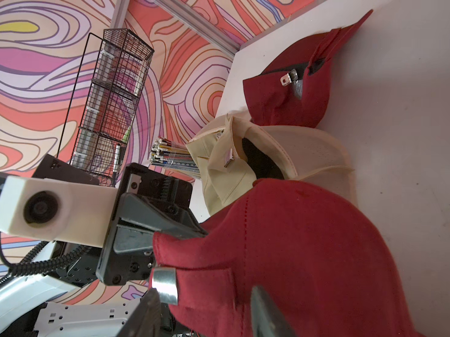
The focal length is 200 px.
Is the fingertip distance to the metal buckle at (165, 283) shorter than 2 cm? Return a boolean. false
